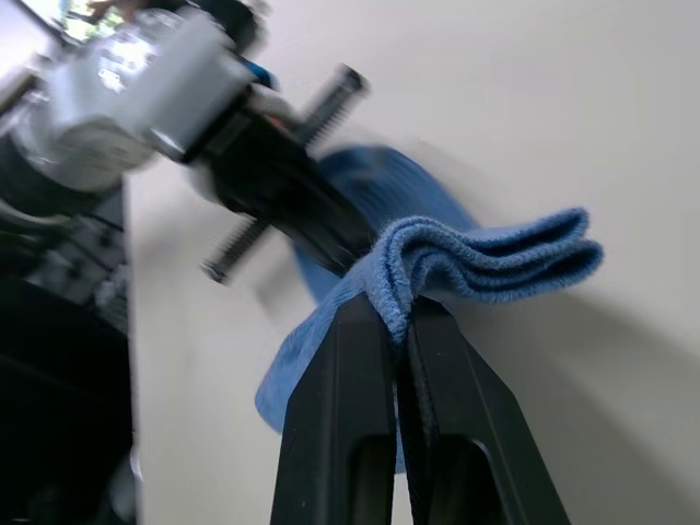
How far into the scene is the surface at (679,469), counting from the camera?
4.4in from the camera.
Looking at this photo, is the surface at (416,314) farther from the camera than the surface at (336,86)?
No
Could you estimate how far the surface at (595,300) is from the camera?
Roughly 5.7in.
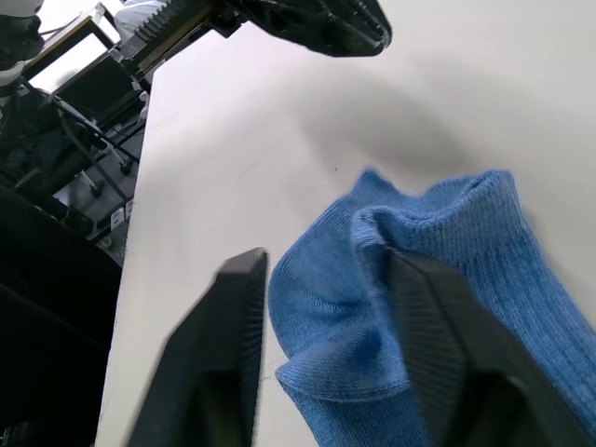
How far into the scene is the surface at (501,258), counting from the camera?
4.0in from the camera.
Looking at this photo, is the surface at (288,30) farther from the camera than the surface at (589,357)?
Yes
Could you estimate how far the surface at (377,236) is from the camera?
Roughly 3.7in.
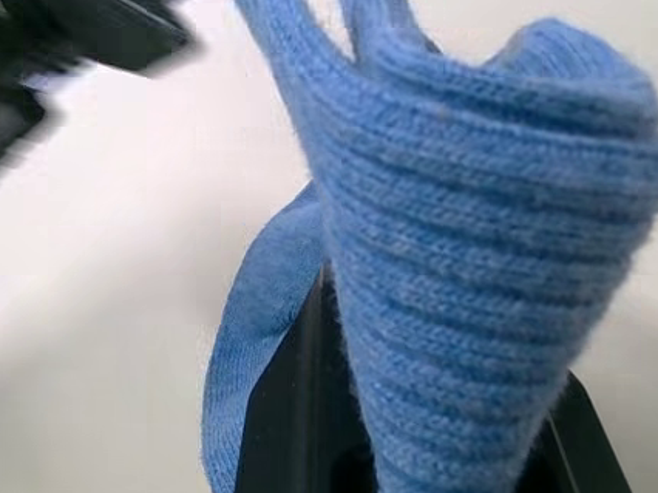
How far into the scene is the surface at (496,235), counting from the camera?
2.0in from the camera.
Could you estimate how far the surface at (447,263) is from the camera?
Roughly 2.0in.
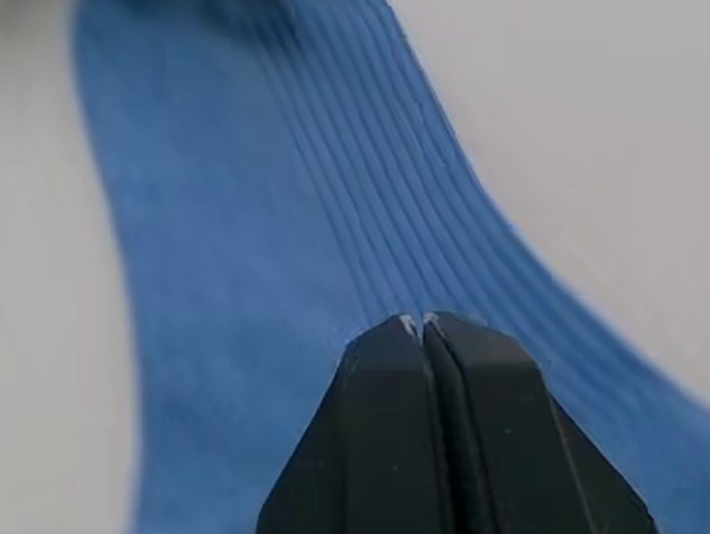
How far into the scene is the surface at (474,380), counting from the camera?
2.9in from the camera.
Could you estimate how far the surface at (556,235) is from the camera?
Roughly 6.4in.
